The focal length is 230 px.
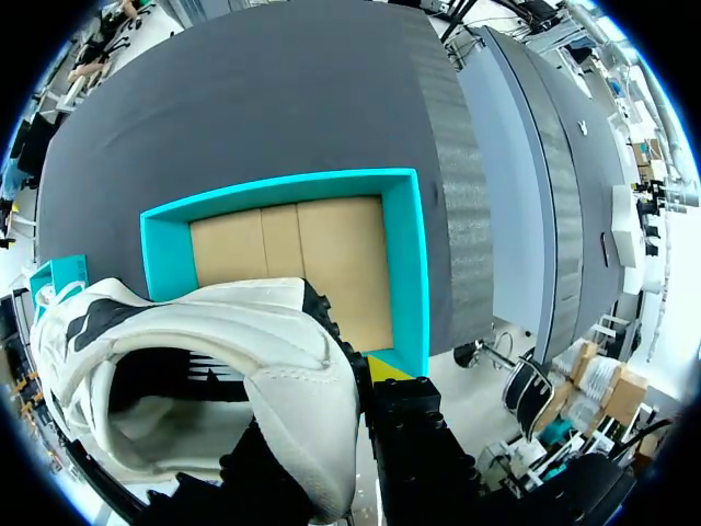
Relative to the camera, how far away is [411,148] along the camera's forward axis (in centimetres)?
38.8

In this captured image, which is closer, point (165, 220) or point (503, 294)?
point (165, 220)

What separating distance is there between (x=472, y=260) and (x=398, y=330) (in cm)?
22.0

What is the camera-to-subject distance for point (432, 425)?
6.2cm

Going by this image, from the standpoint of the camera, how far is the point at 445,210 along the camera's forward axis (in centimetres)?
41.3

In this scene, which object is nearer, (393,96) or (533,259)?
(393,96)

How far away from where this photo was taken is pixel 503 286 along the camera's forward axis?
2.445ft

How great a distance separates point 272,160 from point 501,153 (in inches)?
29.64

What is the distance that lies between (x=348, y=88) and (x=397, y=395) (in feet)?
1.615

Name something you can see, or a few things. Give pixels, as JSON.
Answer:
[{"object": "shoe", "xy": [219, 361]}]

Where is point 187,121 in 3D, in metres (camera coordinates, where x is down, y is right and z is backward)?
(-0.306, -0.334, -0.319)

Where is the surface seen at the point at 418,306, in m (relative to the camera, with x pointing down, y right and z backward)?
(0.050, 0.092, -0.292)

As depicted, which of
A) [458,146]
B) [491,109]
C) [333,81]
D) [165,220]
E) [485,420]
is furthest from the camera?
[485,420]

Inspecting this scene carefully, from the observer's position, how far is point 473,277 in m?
0.443

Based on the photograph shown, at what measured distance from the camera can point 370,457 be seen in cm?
141.0

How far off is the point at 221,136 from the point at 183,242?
21.1cm

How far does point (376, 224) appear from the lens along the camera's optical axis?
1.290ft

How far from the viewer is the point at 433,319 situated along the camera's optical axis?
43.8cm
